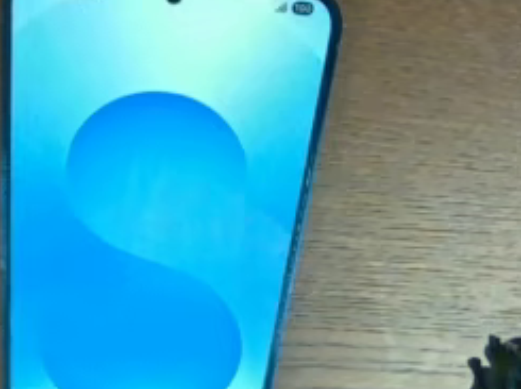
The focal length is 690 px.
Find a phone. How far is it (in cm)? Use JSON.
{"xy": [169, 69], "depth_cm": 15.8}
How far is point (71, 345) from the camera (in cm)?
18.8
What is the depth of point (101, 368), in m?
0.19
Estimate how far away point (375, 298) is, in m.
0.19
